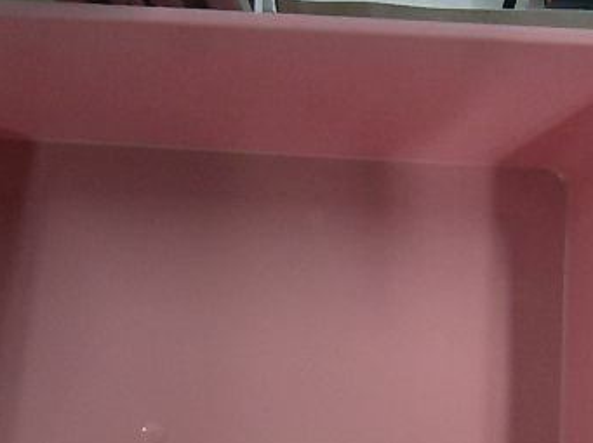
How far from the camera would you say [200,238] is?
12.41 inches

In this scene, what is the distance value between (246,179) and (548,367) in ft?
0.448

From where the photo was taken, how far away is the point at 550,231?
30.1 cm

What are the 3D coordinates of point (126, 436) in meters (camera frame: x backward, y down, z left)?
(-0.302, 0.080, 0.062)

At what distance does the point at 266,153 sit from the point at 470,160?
3.13 inches

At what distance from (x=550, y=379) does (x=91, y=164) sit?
0.641 ft

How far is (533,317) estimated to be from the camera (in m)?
0.295

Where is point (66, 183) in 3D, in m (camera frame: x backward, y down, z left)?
(-0.325, -0.015, 0.088)

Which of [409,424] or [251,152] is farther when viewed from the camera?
[251,152]

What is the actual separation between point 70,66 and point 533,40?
5.58 inches

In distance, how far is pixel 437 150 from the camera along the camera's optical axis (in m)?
0.299

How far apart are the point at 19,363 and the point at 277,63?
0.156 m

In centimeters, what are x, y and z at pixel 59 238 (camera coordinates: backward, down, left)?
(-32.1, 0.7, 9.0)

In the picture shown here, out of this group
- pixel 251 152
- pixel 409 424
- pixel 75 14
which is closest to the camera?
pixel 75 14

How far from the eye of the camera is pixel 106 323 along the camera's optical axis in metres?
0.312

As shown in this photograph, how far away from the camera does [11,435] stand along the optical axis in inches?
12.07

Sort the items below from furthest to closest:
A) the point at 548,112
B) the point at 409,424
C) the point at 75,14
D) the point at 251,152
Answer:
the point at 251,152 → the point at 409,424 → the point at 548,112 → the point at 75,14

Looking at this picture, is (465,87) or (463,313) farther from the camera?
(463,313)

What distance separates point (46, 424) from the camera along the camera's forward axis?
306 millimetres

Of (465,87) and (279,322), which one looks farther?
(279,322)

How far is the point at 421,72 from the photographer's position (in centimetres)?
23.9

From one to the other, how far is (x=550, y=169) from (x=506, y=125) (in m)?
0.044

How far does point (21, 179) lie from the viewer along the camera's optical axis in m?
0.328
